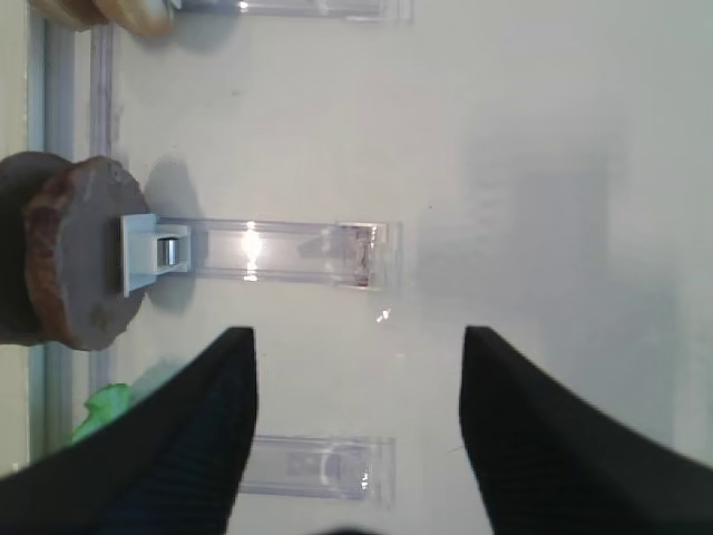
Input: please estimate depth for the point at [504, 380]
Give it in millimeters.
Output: roughly 93 mm
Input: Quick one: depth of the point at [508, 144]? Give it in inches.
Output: roughly 11.8 in
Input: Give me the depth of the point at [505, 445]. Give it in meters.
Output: roughly 0.093 m
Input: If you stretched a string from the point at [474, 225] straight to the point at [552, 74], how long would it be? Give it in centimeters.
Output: roughly 9.1 cm
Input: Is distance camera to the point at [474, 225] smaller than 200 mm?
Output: no
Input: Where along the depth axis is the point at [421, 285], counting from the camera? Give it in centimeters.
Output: roughly 30.9 cm
